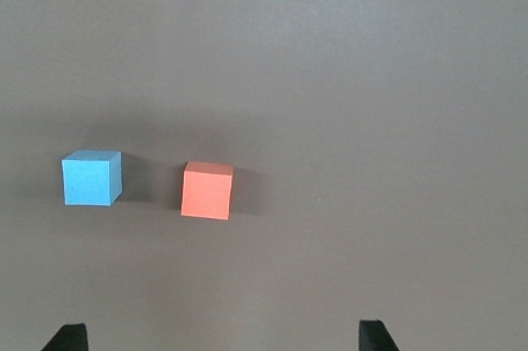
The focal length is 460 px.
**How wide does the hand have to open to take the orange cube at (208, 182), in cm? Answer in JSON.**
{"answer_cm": 6.1}

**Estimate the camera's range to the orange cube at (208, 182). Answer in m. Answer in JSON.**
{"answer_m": 0.586}

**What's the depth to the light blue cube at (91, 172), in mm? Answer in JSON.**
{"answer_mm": 575}

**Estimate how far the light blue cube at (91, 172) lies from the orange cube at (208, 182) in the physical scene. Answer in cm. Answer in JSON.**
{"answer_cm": 14.6}

